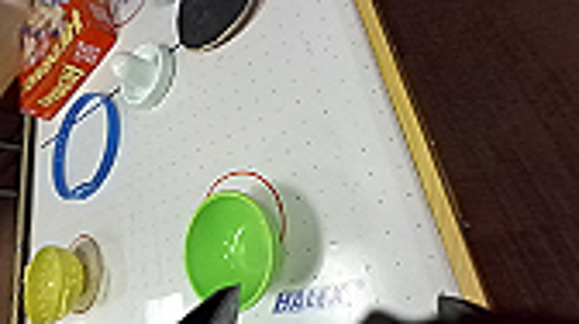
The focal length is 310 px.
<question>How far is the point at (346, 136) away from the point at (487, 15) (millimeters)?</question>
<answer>Best guess: 936 millimeters.</answer>
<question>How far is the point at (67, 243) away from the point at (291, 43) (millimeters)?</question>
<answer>Best guess: 524 millimeters.</answer>
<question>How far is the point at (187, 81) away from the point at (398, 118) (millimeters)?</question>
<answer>Best guess: 305 millimeters.</answer>
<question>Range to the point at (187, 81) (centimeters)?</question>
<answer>Looks like 44.3 centimeters.</answer>
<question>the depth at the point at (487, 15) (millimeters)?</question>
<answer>Its depth is about 934 millimeters.</answer>
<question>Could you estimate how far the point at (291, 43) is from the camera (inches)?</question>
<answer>Maybe 13.6 inches.</answer>
